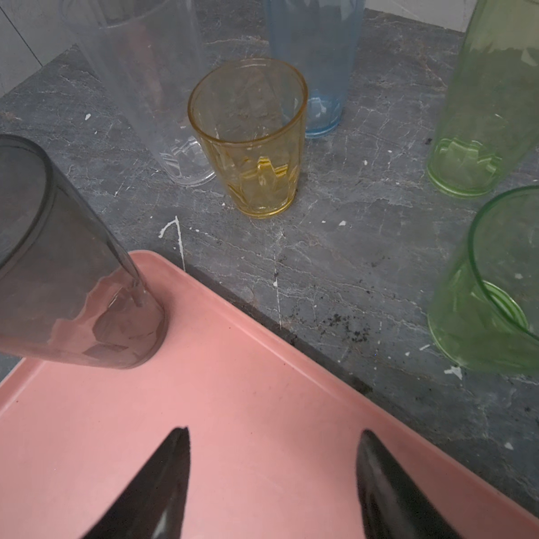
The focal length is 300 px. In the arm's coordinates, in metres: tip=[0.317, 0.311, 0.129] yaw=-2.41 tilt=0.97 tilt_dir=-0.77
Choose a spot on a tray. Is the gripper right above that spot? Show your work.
Tray: at (31, 470)
Going straight down, the gripper lands at: (286, 442)
Offset right in the picture ≈ -0.173 m
Offset up in the picture ≈ -0.015 m
Picture right, in the arm's axes = (cos(yaw), sin(yaw)) = (cos(-2.41), sin(-2.41)) = (-0.744, -0.668)
Picture up, in the arm's axes = (-sin(yaw), cos(yaw)) = (0.668, -0.744)
Move = offset right × picture right + offset up × picture up = -0.173 × (-0.744, -0.668) + (-0.015) × (0.668, -0.744) = (0.119, 0.127) m
New position = tip + move = (0.317, 0.311) + (0.119, 0.127) = (0.436, 0.438) m
Distance to move = √(0.119² + 0.127²) = 0.174 m
Lined up (within 0.02 m)? 0.174 ≥ 0.02, so no
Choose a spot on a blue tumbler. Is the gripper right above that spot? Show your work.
Blue tumbler: at (312, 28)
Going straight down, the gripper lands at: (286, 442)
Offset right in the picture ≈ 0.032 m
Offset up in the picture ≈ 0.248 m
Picture right, in the arm's axes = (cos(yaw), sin(yaw)) = (cos(-2.41), sin(-2.41)) = (-0.744, -0.668)
Picture up, in the arm's axes = (-sin(yaw), cos(yaw)) = (0.668, -0.744)
Move = offset right × picture right + offset up × picture up = 0.032 × (-0.744, -0.668) + 0.248 × (0.668, -0.744) = (0.142, -0.206) m
New position = tip + move = (0.317, 0.311) + (0.142, -0.206) = (0.459, 0.105) m
Distance to move = √(0.142² + (-0.206)²) = 0.250 m
Lined up (within 0.02 m)? 0.250 ≥ 0.02, so no
